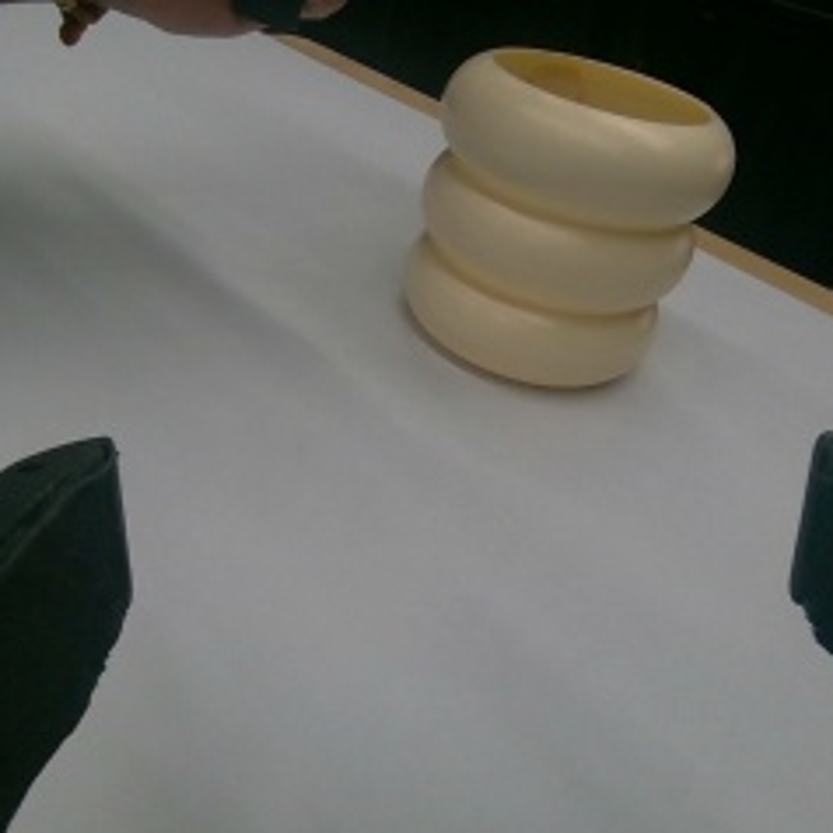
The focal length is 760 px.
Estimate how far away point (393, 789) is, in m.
0.157
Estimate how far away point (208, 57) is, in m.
0.547
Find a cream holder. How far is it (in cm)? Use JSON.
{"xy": [582, 166], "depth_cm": 23.2}
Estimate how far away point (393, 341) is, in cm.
29.5
